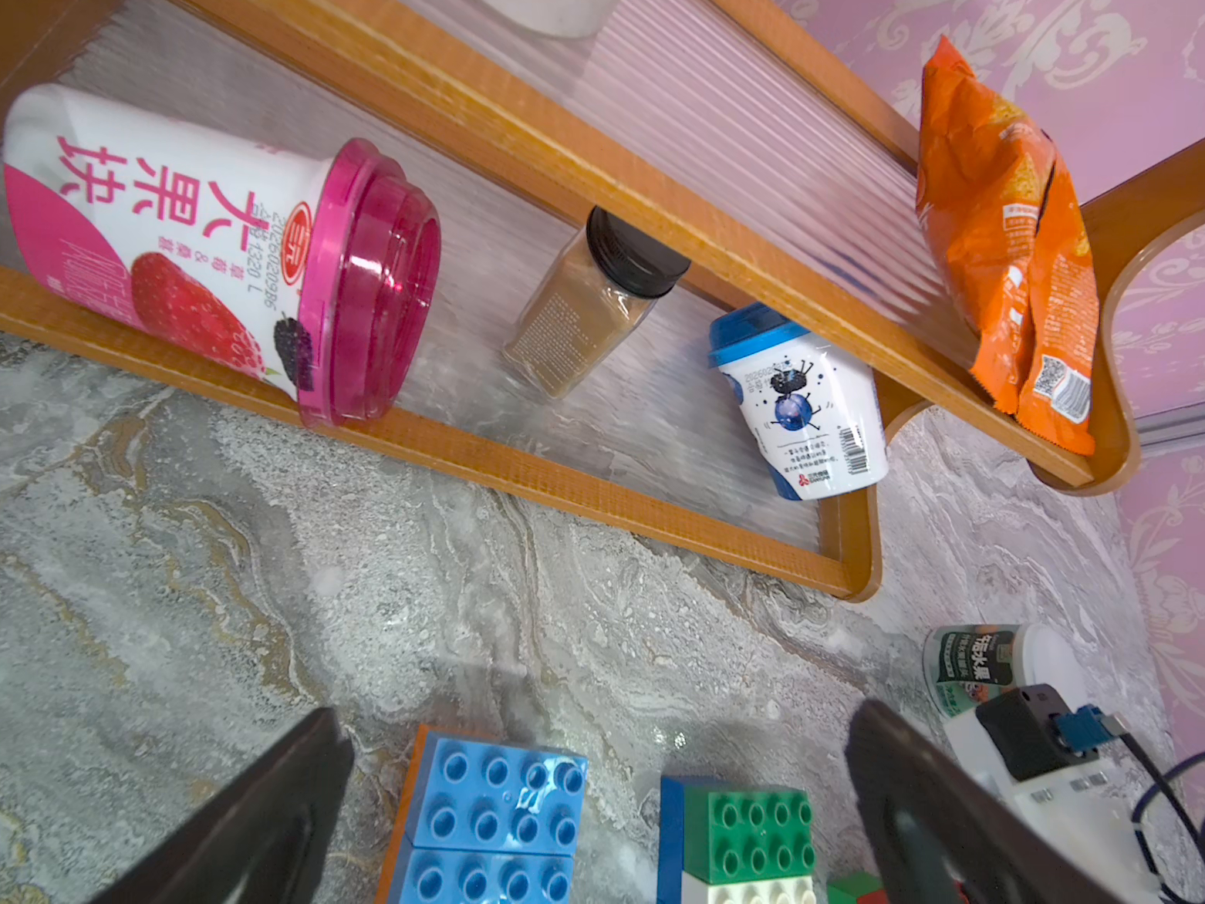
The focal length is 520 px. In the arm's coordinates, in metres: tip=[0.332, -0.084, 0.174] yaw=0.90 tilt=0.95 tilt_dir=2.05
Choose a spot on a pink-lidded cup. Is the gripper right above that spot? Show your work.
Pink-lidded cup: pixel (208, 243)
Going straight down, the gripper lands at: (415, 681)
Gap right in the picture ≈ -0.093 m
Gap up in the picture ≈ 0.122 m
Picture right, in the arm's axes = (cos(yaw), sin(yaw)) = (cos(0.90), sin(0.90)) = (0.622, 0.783)
Picture up, in the arm's axes = (-sin(yaw), cos(yaw)) = (-0.783, 0.622)
Move = gap right * picture right + gap up * picture up = -0.093 * (0.622, 0.783) + 0.122 * (-0.783, 0.622) = (-0.153, 0.003) m
Goal = tip + move = (0.332, -0.084) + (-0.153, 0.003) = (0.179, -0.081) m
Distance to move = sqrt((-0.153)^2 + 0.003^2) = 0.153 m
Lined up (within 0.02 m)? 0.153 >= 0.02, so no
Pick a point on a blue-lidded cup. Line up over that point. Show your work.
Blue-lidded cup: pixel (803, 410)
Going straight down, the gripper lands at: (415, 681)
Gap right in the picture ≈ 0.184 m
Gap up in the picture ≈ 0.130 m
Picture right, in the arm's axes = (cos(yaw), sin(yaw)) = (cos(0.90), sin(0.90)) = (0.622, 0.783)
Picture up, in the arm's axes = (-sin(yaw), cos(yaw)) = (-0.783, 0.622)
Move = gap right * picture right + gap up * picture up = 0.184 * (0.622, 0.783) + 0.130 * (-0.783, 0.622) = (0.013, 0.225) m
Goal = tip + move = (0.332, -0.084) + (0.013, 0.225) = (0.345, 0.141) m
Distance to move = sqrt(0.013^2 + 0.225^2) = 0.225 m
Already lined up (within 0.02 m)? 0.225 >= 0.02, so no
